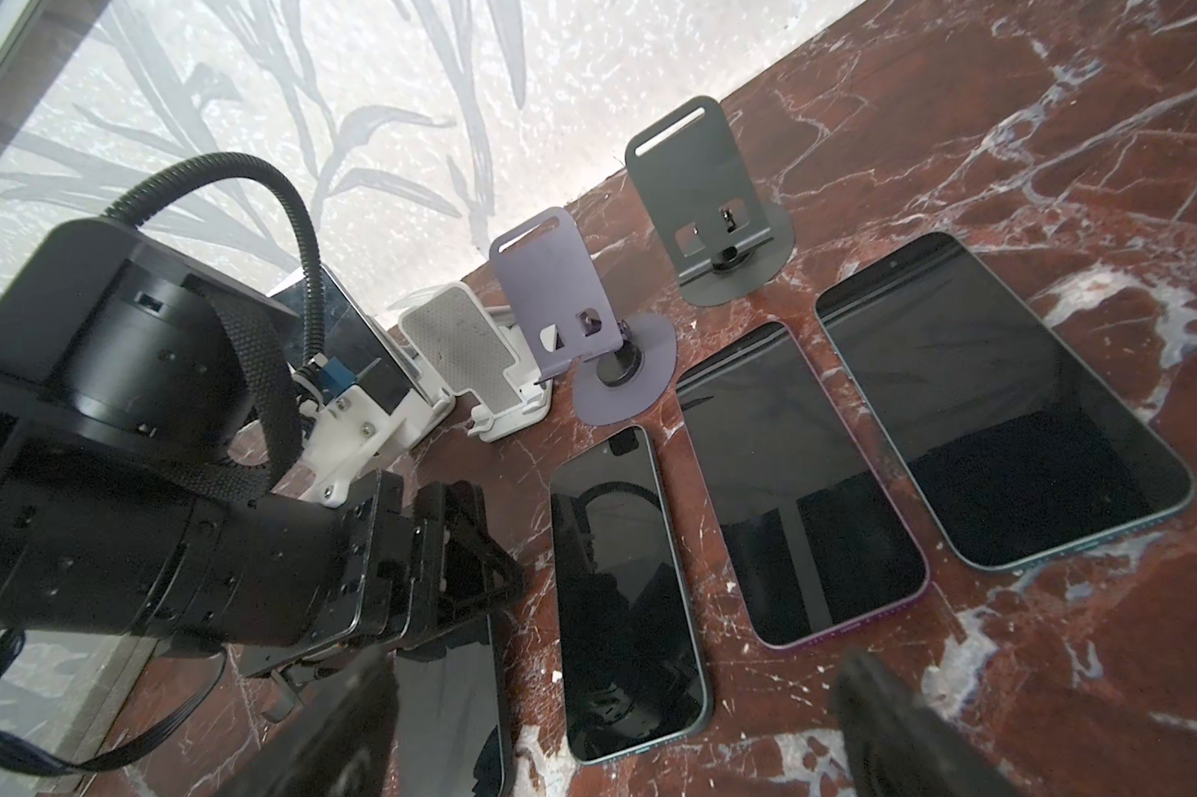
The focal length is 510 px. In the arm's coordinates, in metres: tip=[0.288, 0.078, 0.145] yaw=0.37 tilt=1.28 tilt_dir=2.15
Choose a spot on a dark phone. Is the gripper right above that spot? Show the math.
Dark phone: at (826, 557)
Going straight down, the gripper lands at: (825, 770)
Error right in the picture ≈ 0.021 m
Error up in the picture ≈ 0.064 m
Picture right, in the arm's axes = (cos(yaw), sin(yaw)) = (cos(0.37), sin(0.37)) = (0.932, 0.362)
Picture up, in the arm's axes = (-sin(yaw), cos(yaw)) = (-0.362, 0.932)
Move = error right × picture right + error up × picture up = 0.021 × (0.932, 0.362) + 0.064 × (-0.362, 0.932) = (-0.004, 0.067) m
Target = tip + move = (0.288, 0.078) + (-0.004, 0.067) = (0.284, 0.145) m
Distance to move = √((-0.004)² + 0.067²) = 0.067 m
Lined up (within 0.02 m)? 0.067 ≥ 0.02, so no
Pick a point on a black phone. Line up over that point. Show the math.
Black phone: at (634, 676)
Going straight down, the gripper lands at: (825, 770)
Error right in the picture ≈ -0.073 m
Error up in the picture ≈ 0.037 m
Picture right, in the arm's axes = (cos(yaw), sin(yaw)) = (cos(0.37), sin(0.37)) = (0.932, 0.362)
Picture up, in the arm's axes = (-sin(yaw), cos(yaw)) = (-0.362, 0.932)
Move = error right × picture right + error up × picture up = -0.073 × (0.932, 0.362) + 0.037 × (-0.362, 0.932) = (-0.081, 0.008) m
Target = tip + move = (0.288, 0.078) + (-0.081, 0.008) = (0.207, 0.086) m
Distance to move = √((-0.081)² + 0.008²) = 0.081 m
Lined up before the move (within 0.02 m)? 0.081 ≥ 0.02, so no
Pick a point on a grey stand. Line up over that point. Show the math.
Grey stand: at (725, 233)
Going straight down, the gripper lands at: (825, 770)
Error right in the picture ≈ 0.025 m (measured in the arm's xy plane; from this camera angle, the point appears left of the landing spot)
Error up in the picture ≈ 0.235 m
Picture right, in the arm's axes = (cos(yaw), sin(yaw)) = (cos(0.37), sin(0.37)) = (0.932, 0.362)
Picture up, in the arm's axes = (-sin(yaw), cos(yaw)) = (-0.362, 0.932)
Move = error right × picture right + error up × picture up = 0.025 × (0.932, 0.362) + 0.235 × (-0.362, 0.932) = (-0.062, 0.228) m
Target = tip + move = (0.288, 0.078) + (-0.062, 0.228) = (0.226, 0.306) m
Distance to move = √((-0.062)² + 0.228²) = 0.236 m
Lined up before the move (within 0.02 m)? 0.236 ≥ 0.02, so no
